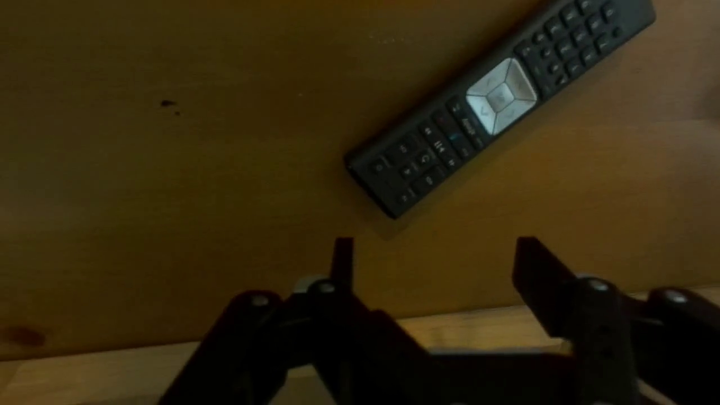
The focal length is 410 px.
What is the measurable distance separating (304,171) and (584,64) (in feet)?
0.574

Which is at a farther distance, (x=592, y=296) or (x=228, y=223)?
(x=228, y=223)

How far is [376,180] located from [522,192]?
4.56 inches

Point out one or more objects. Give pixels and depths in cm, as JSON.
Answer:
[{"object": "remote", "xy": [498, 104], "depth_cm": 23.7}]

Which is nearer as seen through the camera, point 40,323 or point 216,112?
point 216,112

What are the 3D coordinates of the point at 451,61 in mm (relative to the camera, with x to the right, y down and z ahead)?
(53, -86, 248)

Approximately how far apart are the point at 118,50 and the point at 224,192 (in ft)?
0.313

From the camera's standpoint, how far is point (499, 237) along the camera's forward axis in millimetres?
309

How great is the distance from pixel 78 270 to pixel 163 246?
0.057 metres

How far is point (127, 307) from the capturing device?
28.7 centimetres

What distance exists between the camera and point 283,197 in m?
0.269

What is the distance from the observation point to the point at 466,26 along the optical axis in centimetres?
24.0

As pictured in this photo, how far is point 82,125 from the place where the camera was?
0.765 feet

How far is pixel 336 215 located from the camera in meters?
0.280

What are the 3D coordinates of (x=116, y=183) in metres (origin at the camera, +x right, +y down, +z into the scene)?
(-0.149, -0.013, 0.249)

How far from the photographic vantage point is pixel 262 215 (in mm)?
272

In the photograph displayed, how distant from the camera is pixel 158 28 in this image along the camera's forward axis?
0.219m

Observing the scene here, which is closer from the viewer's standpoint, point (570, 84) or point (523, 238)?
point (523, 238)
